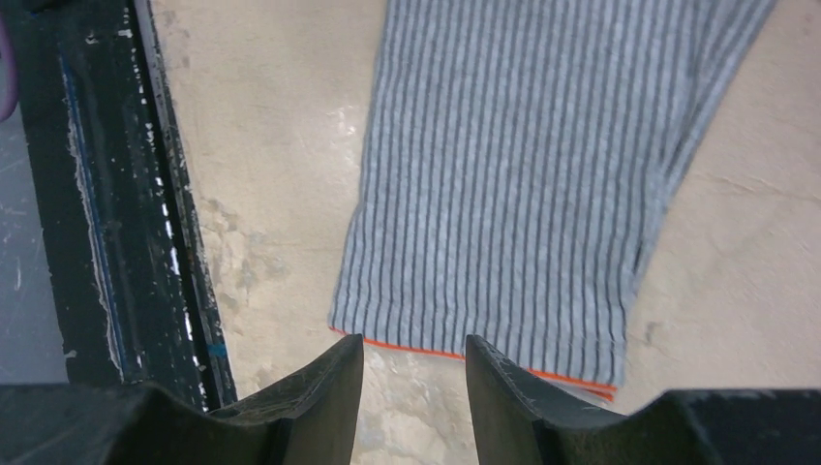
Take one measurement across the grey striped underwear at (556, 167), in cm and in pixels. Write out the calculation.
Actual size ≈ 17.0 cm
Endpoints: (369, 124), (672, 194)
Size in pixels = √((672 - 369)² + (194 - 124)²) = 311 px
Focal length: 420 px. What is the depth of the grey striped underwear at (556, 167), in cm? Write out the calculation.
Depth = focal length · actual size / size in pixels = 420 · 17.0 / 311 = 23.0 cm
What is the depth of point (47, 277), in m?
0.31
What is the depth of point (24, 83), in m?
0.32
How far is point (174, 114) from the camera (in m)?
0.29
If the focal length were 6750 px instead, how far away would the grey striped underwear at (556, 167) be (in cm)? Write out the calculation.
Depth = focal length · actual size / size in pixels = 6750 · 17.0 / 311 = 369.0 cm
